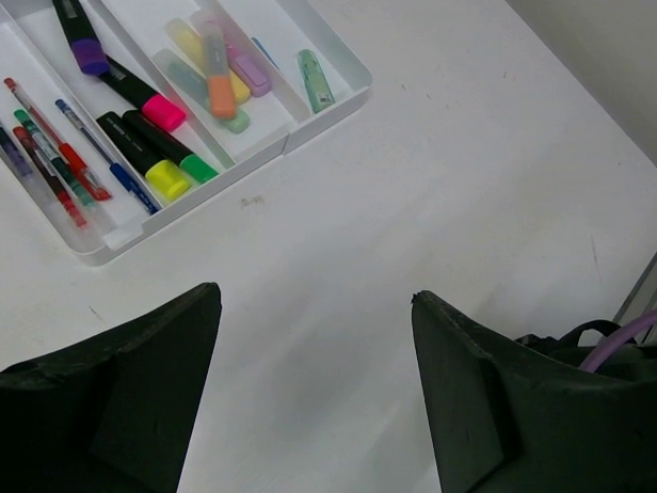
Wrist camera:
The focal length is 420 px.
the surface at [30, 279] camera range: 35.0 cm
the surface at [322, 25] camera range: 48.8 cm
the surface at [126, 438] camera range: 8.5 cm
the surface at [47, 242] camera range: 36.3 cm
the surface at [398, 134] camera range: 51.5 cm
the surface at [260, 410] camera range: 37.2 cm
